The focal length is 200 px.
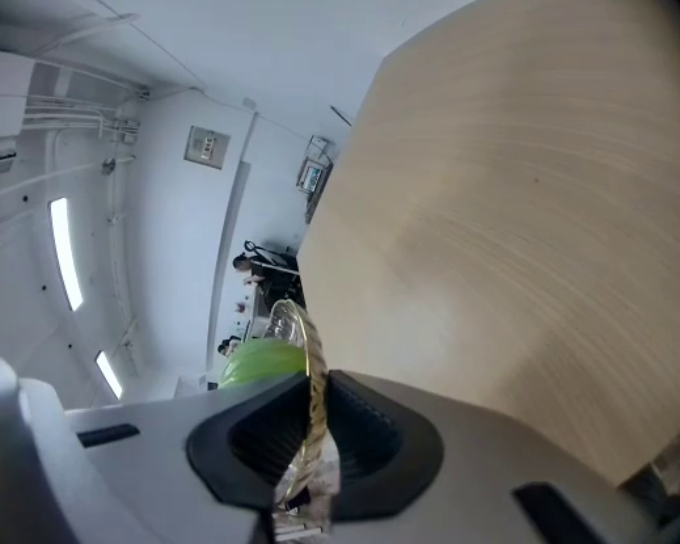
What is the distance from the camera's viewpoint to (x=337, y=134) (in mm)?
1994

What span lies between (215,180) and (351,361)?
2823 millimetres

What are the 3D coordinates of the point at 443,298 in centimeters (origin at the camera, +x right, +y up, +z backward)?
(13.0, -3.2, -23.6)

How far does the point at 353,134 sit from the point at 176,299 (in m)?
3.78

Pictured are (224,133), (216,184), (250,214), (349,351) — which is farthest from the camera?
(250,214)

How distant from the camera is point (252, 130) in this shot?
2.03 m

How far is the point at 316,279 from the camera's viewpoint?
640 millimetres

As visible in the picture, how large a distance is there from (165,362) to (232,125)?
5228 millimetres

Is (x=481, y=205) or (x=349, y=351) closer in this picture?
(x=481, y=205)

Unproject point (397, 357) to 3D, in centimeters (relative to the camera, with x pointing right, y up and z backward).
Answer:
(8.5, -12.2, -27.1)

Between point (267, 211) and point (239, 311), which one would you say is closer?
point (267, 211)

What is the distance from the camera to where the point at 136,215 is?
196.8cm

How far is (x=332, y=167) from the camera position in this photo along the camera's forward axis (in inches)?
83.86

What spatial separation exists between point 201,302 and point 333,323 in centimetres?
353.8

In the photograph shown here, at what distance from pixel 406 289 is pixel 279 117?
8.537 ft

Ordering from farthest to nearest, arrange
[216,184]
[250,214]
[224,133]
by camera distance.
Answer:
1. [250,214]
2. [216,184]
3. [224,133]

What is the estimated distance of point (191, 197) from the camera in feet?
7.12

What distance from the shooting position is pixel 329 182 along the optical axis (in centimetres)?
79.5

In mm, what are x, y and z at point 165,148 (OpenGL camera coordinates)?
(-2184, 1636, -1743)

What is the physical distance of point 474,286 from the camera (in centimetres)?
20.3

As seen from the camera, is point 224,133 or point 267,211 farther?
point 267,211

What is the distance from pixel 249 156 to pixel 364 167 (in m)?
2.39

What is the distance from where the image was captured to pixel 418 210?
315 millimetres
